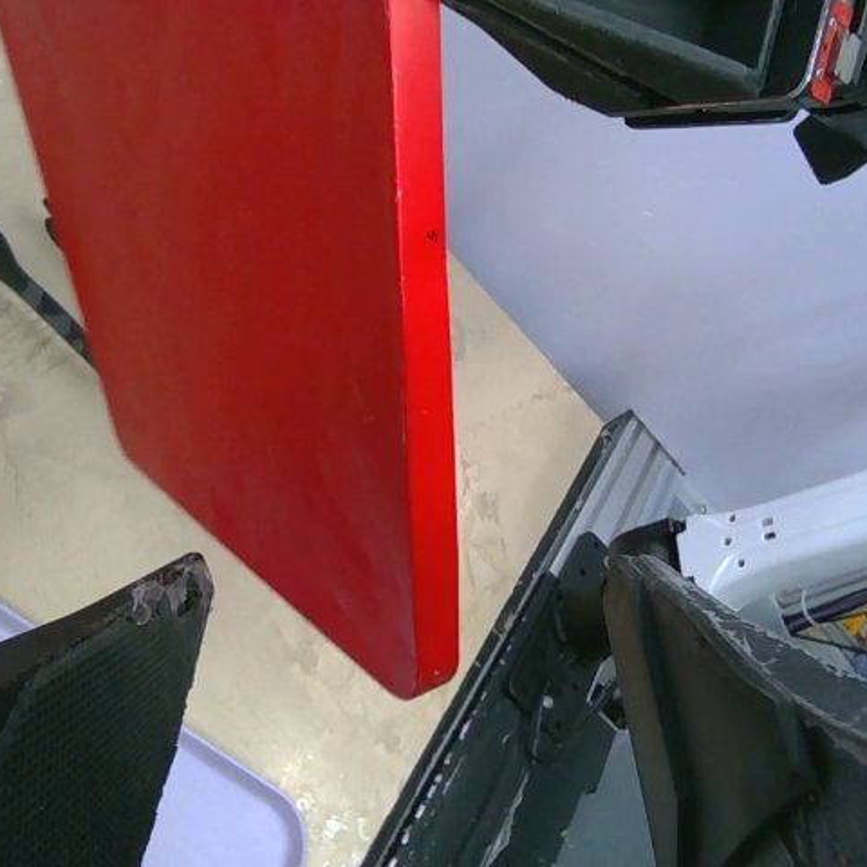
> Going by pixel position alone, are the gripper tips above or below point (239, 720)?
above
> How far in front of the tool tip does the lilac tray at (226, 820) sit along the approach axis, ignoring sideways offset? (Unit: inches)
around 2.2 inches
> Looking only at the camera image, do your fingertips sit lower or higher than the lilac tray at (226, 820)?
higher
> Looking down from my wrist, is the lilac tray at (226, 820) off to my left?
yes
